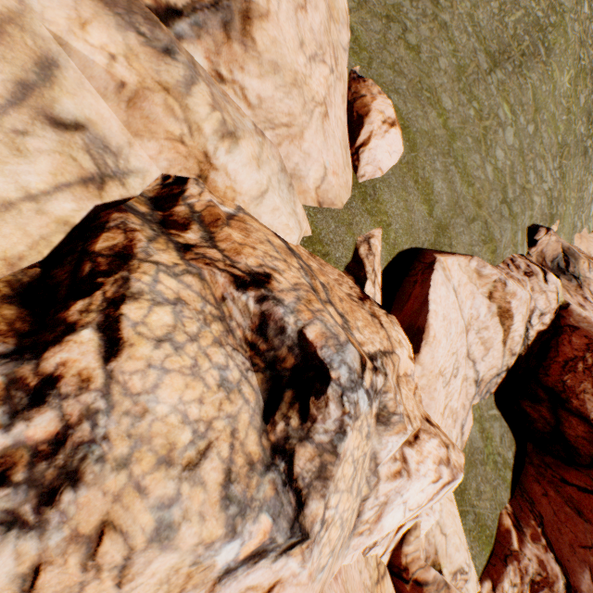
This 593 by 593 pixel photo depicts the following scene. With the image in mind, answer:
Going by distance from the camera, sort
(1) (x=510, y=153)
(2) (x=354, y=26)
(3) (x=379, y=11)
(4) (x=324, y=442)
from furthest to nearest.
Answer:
(1) (x=510, y=153)
(3) (x=379, y=11)
(2) (x=354, y=26)
(4) (x=324, y=442)

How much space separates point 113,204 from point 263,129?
4.46 m

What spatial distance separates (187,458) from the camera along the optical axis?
2596 mm

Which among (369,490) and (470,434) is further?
(470,434)

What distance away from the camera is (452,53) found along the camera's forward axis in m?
14.0

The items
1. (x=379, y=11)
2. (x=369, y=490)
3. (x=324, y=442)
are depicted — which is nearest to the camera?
(x=324, y=442)

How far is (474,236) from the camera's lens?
496 inches

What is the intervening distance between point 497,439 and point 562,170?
58.6ft

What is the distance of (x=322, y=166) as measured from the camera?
26.8ft

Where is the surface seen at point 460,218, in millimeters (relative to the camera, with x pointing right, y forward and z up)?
(6679, 12109, 3198)

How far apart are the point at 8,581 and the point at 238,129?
5.92 metres

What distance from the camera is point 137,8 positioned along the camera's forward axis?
4.38 metres

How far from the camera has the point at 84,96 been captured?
418 centimetres

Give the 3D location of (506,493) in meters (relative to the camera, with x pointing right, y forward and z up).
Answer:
(8.81, 12.45, -8.27)

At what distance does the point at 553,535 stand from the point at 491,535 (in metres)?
2.58

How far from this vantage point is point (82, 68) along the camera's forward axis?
4137 millimetres

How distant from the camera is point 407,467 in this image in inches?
200

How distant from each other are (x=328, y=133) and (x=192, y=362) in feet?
25.0

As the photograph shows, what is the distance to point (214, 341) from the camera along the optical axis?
3.58 metres

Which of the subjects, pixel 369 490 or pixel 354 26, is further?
pixel 354 26

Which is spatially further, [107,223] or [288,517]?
[107,223]

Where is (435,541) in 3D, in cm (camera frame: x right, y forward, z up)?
(427, 913, -755)

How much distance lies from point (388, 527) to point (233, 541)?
3514mm
